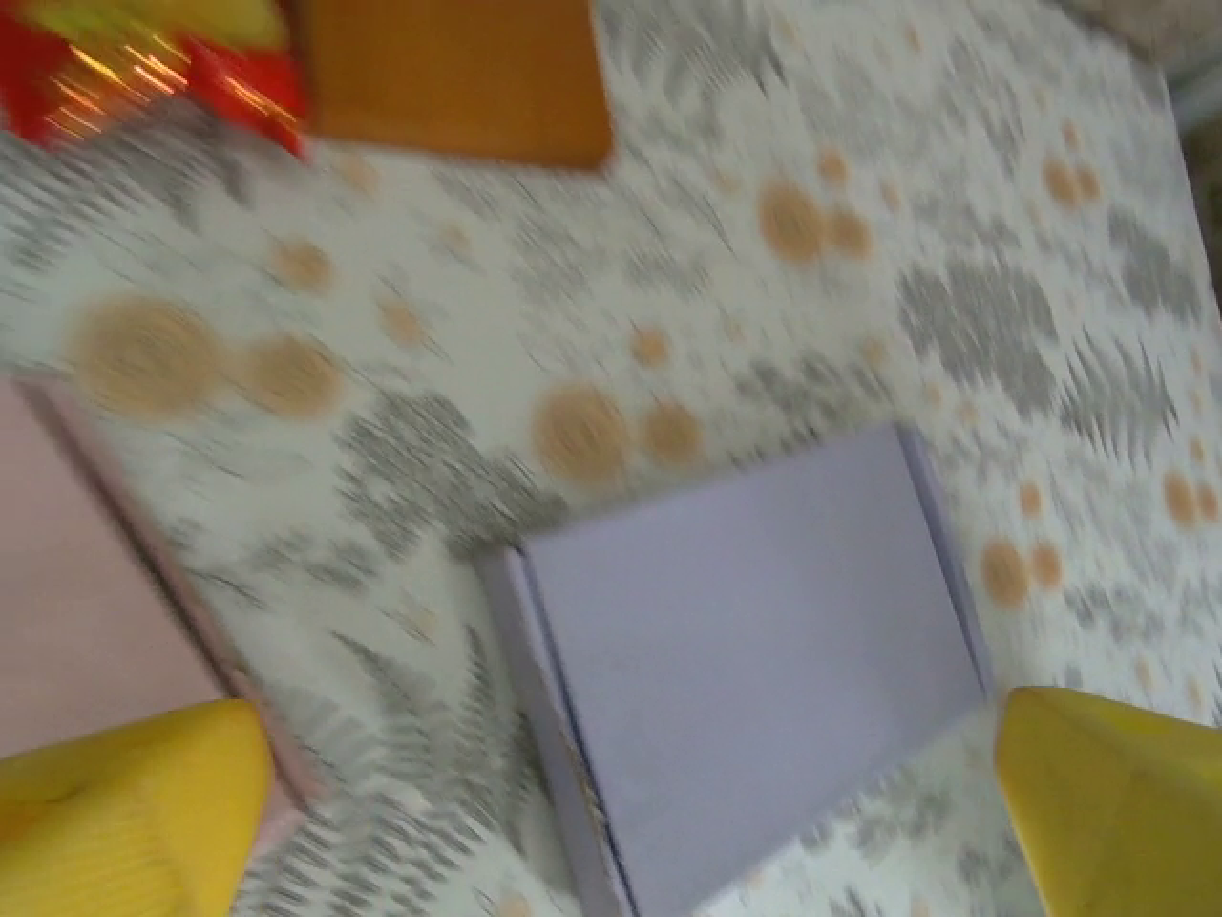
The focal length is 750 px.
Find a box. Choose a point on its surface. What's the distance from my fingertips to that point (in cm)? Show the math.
Where the fingertips would meet: pixel (631, 732), depth ≈ 9.4 cm
Box: pixel (739, 644), depth ≈ 26.6 cm
Forward = object depth - fingertip depth = 26.6 - 9.4 = 17.2 cm
Right of the fingertips ≈ 4.2 cm
Down from the fingertips ≈ 3.2 cm
Straight-line distance = √(forward² + right² + down²) = √(17.2² + 4.2² + 3.2²) = 18.0 cm
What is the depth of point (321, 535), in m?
0.237
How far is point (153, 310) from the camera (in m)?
0.227
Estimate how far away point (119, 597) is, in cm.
18.0
